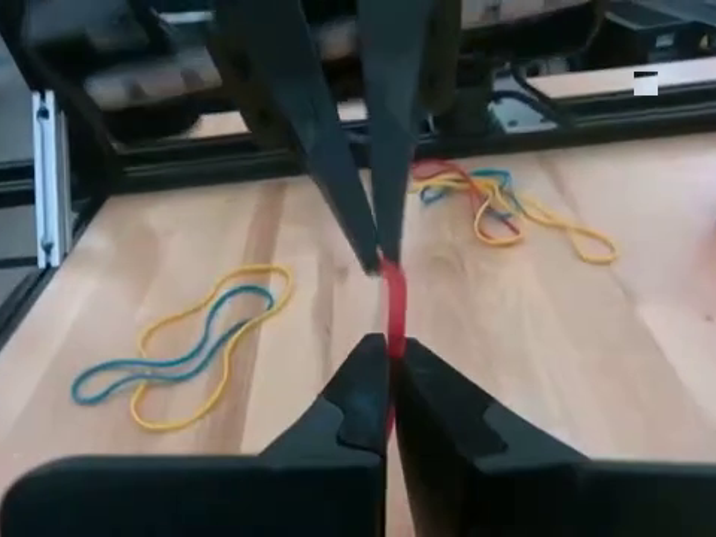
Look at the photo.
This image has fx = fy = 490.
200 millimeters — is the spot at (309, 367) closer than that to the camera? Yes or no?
no

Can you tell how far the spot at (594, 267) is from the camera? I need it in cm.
33.2 centimeters

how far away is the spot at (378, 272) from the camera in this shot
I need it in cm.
13.4 centimeters

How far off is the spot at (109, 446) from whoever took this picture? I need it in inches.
10.2 inches

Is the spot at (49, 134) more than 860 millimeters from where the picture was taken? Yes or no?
no

